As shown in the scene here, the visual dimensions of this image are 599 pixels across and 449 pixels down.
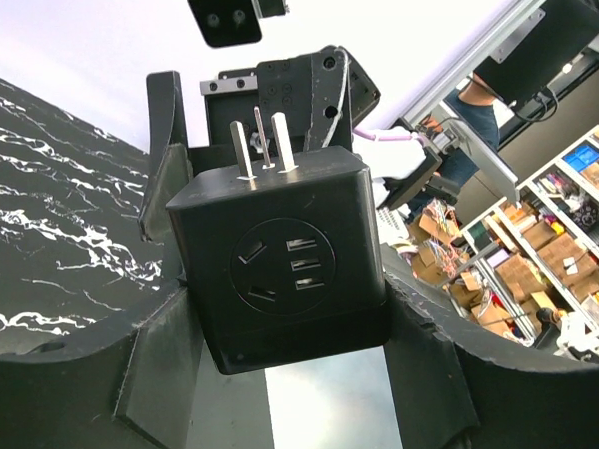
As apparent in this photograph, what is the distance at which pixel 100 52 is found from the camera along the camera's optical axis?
0.628 meters

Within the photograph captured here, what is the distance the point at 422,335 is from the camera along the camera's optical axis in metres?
0.096

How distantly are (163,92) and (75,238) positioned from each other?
308mm

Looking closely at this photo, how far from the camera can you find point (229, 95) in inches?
11.02

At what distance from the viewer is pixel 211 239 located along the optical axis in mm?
111

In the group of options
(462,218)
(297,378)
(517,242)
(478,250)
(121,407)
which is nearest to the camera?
(121,407)

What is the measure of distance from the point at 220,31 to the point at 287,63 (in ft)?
0.187

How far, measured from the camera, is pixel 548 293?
3399mm

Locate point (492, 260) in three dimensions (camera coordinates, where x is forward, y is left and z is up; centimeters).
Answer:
(386.6, -193.0, -36.1)

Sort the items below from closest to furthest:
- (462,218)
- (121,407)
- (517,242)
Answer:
(121,407) → (517,242) → (462,218)

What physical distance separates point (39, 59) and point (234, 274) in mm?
694

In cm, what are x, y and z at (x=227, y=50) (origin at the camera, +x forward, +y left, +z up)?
(66.7, 12.3, 29.7)

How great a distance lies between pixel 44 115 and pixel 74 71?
9.9 cm

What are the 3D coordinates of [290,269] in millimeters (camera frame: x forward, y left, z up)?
(115, 3, -13)

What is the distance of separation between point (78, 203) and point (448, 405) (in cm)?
55.4

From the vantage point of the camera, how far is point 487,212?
163.98 inches

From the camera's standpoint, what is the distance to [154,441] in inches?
3.52

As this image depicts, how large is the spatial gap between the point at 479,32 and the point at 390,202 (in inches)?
16.19

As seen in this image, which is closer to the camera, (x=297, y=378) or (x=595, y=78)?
(x=297, y=378)

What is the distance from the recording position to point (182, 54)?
0.659 meters

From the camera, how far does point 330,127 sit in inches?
8.99

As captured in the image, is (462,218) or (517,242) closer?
(517,242)

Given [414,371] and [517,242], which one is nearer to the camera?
[414,371]
